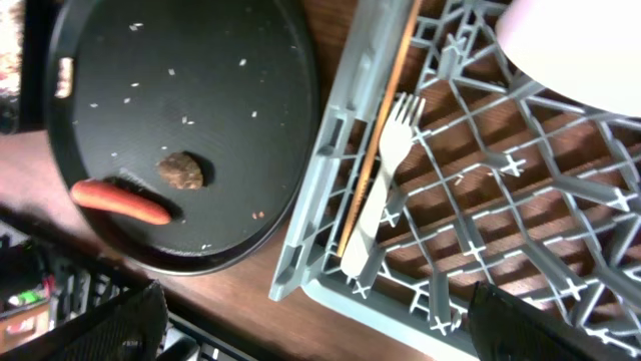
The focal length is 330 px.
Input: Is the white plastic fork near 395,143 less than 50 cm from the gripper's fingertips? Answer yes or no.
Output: Yes.
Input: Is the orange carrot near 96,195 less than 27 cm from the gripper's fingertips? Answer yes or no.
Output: No.
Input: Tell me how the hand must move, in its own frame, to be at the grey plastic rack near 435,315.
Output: Right: 7.4 cm; down: 9.3 cm; forward: 8.0 cm.
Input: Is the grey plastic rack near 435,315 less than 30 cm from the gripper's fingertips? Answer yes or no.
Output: Yes.
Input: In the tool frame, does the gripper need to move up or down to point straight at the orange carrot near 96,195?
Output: Down.
